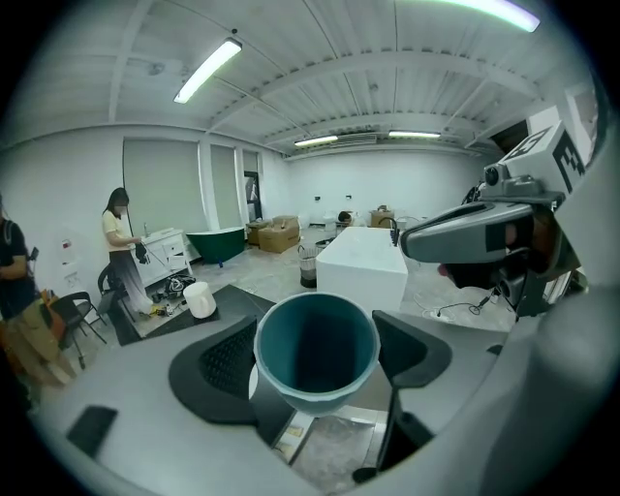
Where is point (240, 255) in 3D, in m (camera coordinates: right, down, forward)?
(-1.513, 0.208, 2.938)

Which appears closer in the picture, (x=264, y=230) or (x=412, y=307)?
(x=412, y=307)

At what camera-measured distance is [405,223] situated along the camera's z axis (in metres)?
3.706

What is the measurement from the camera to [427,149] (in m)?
3.154

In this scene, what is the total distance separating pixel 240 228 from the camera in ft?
10.064

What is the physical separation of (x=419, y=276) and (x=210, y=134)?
4896mm

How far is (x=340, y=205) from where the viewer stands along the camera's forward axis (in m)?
4.888

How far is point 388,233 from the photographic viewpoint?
1.981 meters

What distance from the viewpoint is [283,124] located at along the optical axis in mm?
2860

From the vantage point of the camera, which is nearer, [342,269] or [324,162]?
[342,269]

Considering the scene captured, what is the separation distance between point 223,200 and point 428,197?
5.701m

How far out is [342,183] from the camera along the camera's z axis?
461.4cm

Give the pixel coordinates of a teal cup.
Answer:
[317, 342]

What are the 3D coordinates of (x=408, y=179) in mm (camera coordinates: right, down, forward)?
(2919, -1993, 3722)

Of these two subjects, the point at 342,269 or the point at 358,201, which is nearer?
the point at 342,269

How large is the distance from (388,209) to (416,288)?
10.703 ft

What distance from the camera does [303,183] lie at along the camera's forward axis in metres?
5.142

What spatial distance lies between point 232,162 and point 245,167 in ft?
1.594
